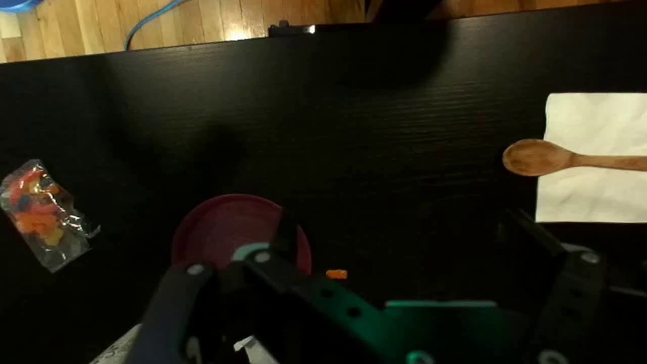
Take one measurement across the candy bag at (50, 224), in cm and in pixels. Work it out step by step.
True span ≈ 14.1 cm
Endpoints: (7, 175), (79, 256)
Span in the image = √((79 - 7)² + (256 - 175)²) = 108 px
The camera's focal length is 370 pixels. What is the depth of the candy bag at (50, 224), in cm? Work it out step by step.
Depth = focal length · true span / span in the image = 370 · 14.1 / 108 = 48.3 cm
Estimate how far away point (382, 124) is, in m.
0.47
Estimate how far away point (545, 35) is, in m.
0.45
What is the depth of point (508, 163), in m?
0.46
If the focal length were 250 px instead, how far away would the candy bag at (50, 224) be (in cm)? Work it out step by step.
Depth = focal length · true span / span in the image = 250 · 14.1 / 108 = 32.6 cm
